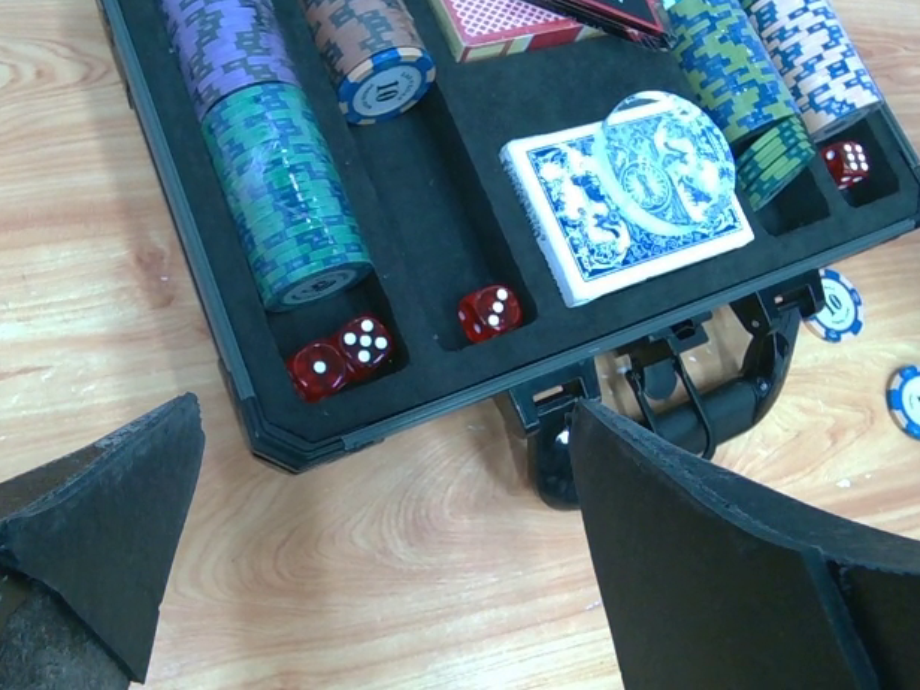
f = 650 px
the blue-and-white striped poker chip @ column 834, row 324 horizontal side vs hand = right
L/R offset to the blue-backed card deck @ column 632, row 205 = right by 3.6 inches
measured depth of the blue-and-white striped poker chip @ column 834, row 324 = 13.0 inches
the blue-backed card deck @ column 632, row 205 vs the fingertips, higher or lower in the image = higher
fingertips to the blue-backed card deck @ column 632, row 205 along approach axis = 4.3 inches
